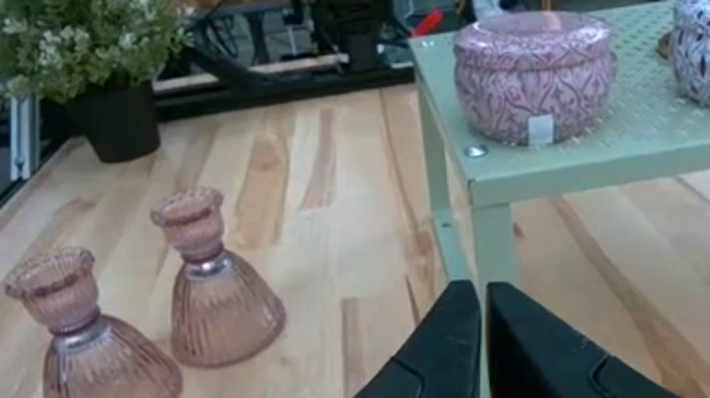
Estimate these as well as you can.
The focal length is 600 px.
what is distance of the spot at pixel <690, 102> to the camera 0.242 m
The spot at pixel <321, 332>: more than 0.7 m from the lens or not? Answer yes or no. no
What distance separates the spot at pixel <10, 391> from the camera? 0.372 m
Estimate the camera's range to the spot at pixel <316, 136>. 0.632 m
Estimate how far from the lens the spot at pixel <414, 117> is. 0.634 m
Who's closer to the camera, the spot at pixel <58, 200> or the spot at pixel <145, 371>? the spot at pixel <145, 371>
